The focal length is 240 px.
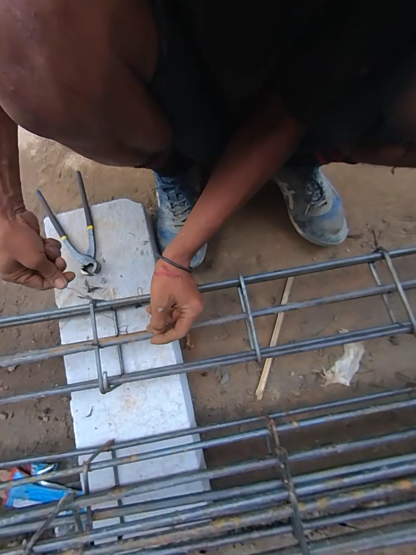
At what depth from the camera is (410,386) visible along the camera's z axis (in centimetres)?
40.3

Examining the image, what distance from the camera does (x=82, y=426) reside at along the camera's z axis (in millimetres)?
417

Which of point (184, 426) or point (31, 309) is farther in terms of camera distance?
point (31, 309)

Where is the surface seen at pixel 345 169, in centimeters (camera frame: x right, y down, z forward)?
(32.4, -25.4, 57.0)

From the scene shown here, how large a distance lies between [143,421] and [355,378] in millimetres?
417

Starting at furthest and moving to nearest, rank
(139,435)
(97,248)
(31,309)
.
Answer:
(31,309) → (97,248) → (139,435)

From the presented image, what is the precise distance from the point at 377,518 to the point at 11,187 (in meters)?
0.763

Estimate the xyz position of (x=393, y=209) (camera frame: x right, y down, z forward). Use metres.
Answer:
(0.422, -0.154, 0.552)

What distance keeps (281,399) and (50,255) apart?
0.487 m

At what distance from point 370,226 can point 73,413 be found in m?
0.707

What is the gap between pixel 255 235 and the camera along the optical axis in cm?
56.2

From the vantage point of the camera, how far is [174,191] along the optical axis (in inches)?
18.37

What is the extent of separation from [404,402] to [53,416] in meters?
0.622

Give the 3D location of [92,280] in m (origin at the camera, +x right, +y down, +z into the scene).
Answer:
(-0.218, 0.006, 0.456)

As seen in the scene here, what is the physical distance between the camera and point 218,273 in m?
0.533

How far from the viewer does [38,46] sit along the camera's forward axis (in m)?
0.128

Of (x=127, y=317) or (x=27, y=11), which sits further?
(x=127, y=317)

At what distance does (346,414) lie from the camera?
0.354m

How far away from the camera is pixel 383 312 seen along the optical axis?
0.496 m

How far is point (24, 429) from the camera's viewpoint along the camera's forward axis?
1.598ft

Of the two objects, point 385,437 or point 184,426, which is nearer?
point 385,437

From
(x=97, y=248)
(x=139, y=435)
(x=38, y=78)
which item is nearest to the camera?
(x=38, y=78)

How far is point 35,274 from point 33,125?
0.789 feet
